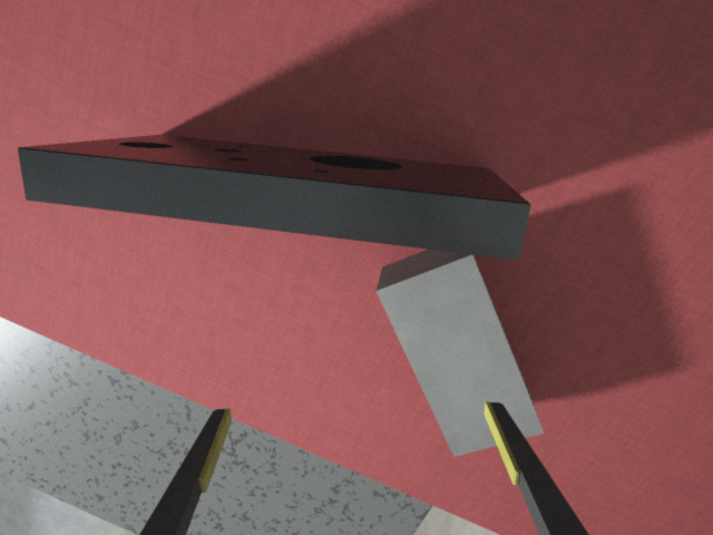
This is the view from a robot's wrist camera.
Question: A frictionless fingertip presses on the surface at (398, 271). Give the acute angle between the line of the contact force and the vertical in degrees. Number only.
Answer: 90

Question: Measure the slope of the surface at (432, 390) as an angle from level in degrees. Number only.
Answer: 0

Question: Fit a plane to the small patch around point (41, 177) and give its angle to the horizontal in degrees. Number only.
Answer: 0

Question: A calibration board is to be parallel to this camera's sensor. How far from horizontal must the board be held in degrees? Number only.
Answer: 21

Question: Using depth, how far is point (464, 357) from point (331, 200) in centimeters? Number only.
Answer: 12.7

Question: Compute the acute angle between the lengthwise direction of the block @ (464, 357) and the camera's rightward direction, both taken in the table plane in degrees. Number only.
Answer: 65

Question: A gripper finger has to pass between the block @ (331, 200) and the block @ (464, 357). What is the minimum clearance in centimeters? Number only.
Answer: 1.8

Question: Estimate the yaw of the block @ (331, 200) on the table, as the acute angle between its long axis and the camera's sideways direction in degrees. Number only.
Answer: 5

